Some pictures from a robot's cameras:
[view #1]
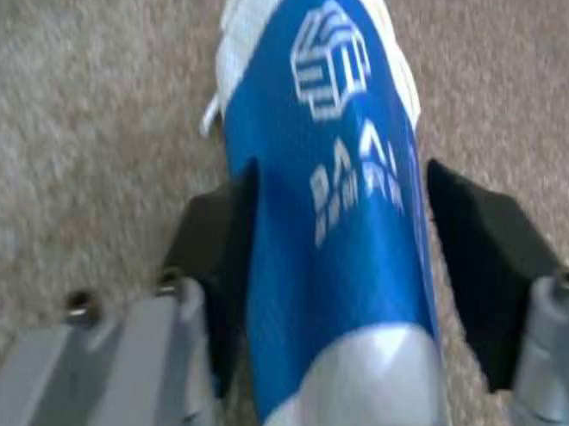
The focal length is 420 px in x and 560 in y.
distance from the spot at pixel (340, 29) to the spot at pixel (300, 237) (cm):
4.8
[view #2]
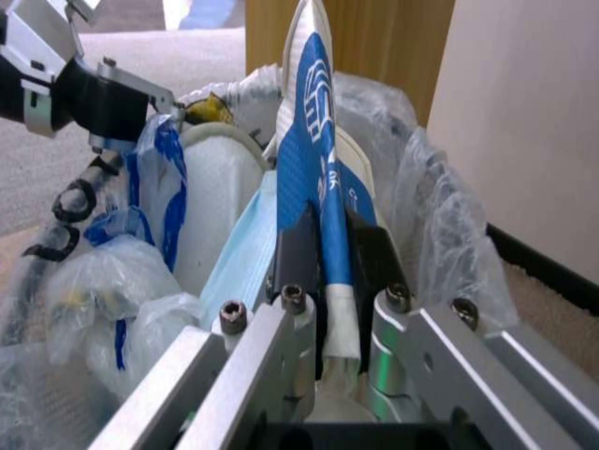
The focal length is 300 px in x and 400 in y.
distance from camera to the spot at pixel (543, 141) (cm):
64.3
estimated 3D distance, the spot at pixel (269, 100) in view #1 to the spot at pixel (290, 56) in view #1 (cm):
1.3
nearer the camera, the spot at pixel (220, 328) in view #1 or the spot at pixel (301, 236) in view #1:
spot at pixel (220, 328) in view #1
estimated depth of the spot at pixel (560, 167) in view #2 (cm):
63.2
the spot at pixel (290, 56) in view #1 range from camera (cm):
13.0
